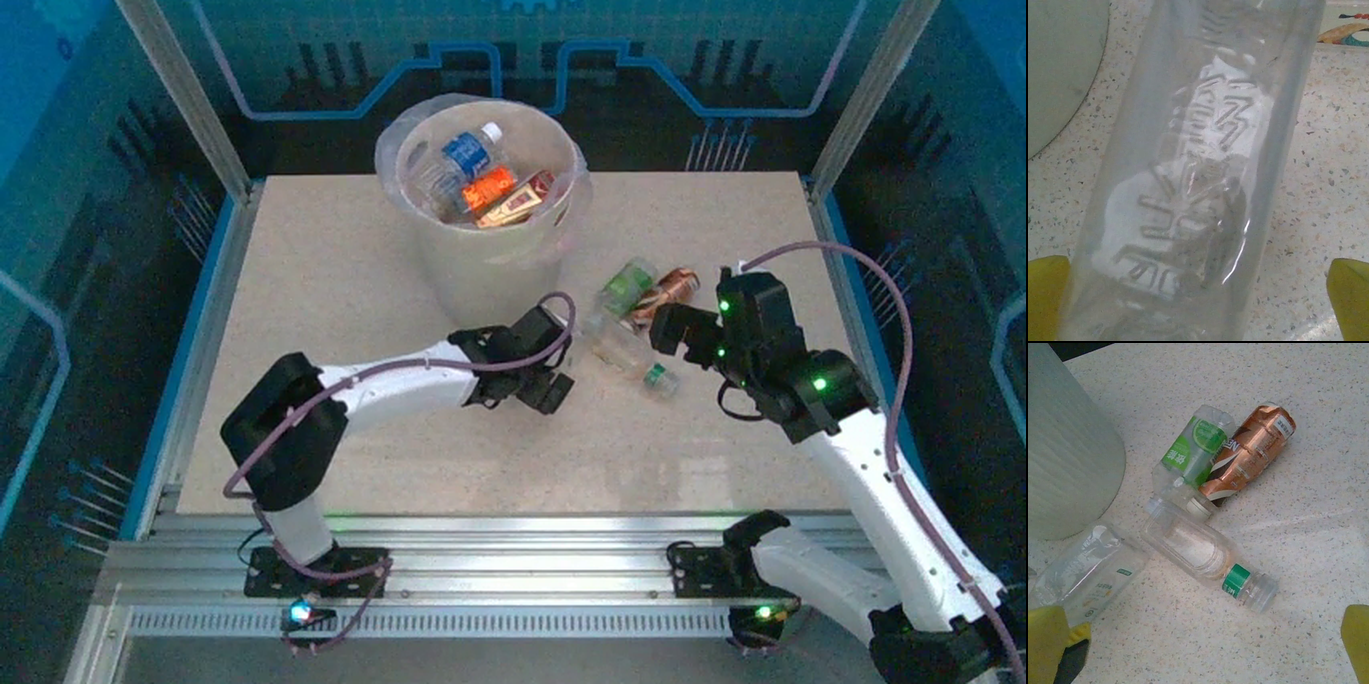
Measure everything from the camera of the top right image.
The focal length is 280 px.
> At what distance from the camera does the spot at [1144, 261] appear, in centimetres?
approximately 14.9 centimetres
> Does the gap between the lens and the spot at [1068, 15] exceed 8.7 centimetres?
yes
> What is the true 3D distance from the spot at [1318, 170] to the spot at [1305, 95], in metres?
approximately 0.045 metres
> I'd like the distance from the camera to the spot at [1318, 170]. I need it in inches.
approximately 6.1 inches
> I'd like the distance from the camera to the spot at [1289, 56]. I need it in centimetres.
approximately 16.3 centimetres
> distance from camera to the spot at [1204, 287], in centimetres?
approximately 14.7 centimetres
